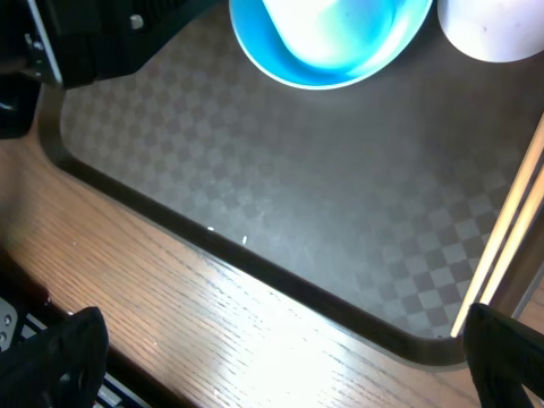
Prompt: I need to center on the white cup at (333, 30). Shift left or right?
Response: right

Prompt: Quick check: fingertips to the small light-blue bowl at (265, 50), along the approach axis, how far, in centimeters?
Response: approx. 17.3 cm

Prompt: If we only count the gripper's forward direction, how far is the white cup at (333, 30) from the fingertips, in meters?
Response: approx. 0.141 m

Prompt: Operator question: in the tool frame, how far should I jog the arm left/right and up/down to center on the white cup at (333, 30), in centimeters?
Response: 2.9 cm right and 7.4 cm up

